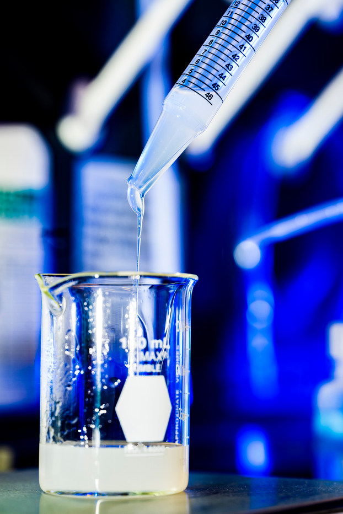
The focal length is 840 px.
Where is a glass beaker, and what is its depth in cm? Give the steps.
Pixel: (115, 383)
Opposite edges: (112, 493), (118, 273)
Size in the image = sqrt((118 - 112)**2 + (493 - 273)**2) = 220 px
Real size ~ 8.2 cm
Distance from the camera = focal length * real size / size in the image = 840 * 8.2 / 220 = 31.3 cm
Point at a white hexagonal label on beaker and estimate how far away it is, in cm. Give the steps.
Pixel: (144, 408)
Opposite edges: (142, 442), (146, 376)
Size in the image = sqrt((146 - 142)**2 + (442 - 376)**2) = 66 px
Real size ~ 2.4 cm
Distance from the camera = focal length * real size / size in the image = 840 * 2.4 / 66 = 30.5 cm
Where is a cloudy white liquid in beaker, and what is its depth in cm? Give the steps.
Pixel: (113, 468)
Opposite edges: (39, 468), (187, 468)
Size in the image = 187 - 39 = 148 px
Real size ~ 5.4 cm
Distance from the camera = focal length * real size / size in the image = 840 * 5.4 / 148 = 30.6 cm
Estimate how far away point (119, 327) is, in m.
0.314
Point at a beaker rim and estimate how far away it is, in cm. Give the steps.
Pixel: (122, 274)
Opposite edges: (37, 273), (198, 277)
Size in the image = sqrt((198 - 37)**2 + (277 - 273)**2) = 161 px
Real size ~ 5.9 cm
Distance from the camera = focal length * real size / size in the image = 840 * 5.9 / 161 = 30.8 cm
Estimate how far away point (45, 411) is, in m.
0.322
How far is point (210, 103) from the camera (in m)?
0.342
